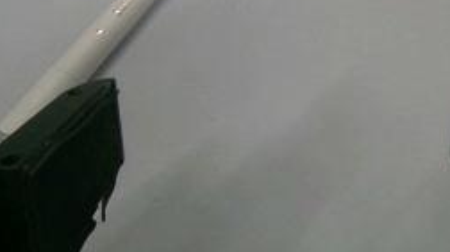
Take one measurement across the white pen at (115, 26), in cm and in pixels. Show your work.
Physical size ≈ 1.2 cm
Opposite edges: (102, 13), (124, 34)
Apparent size = √((124 − 102)² + (34 − 13)²) = 30 px
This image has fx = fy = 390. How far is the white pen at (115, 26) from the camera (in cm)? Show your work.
Depth = focal length × physical size ÷ apparent size = 390 × 1.2 ÷ 30 = 15.6 cm
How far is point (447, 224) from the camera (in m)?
0.122
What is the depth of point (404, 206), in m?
0.125
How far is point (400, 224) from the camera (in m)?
0.121
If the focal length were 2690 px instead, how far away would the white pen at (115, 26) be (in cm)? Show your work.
Depth = focal length × physical size ÷ apparent size = 2690 × 1.2 ÷ 30 = 107.6 cm
